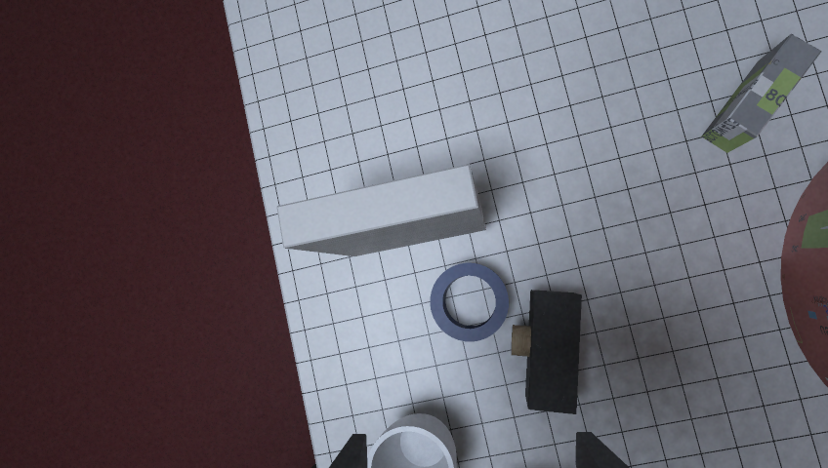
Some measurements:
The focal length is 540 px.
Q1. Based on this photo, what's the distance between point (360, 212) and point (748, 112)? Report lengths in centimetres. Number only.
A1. 21.6

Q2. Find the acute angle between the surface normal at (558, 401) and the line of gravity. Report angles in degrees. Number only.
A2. 0

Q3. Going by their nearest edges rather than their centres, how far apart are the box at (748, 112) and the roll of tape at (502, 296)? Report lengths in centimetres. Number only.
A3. 14.9

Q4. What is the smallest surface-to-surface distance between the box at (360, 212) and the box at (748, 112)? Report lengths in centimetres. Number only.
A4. 13.9

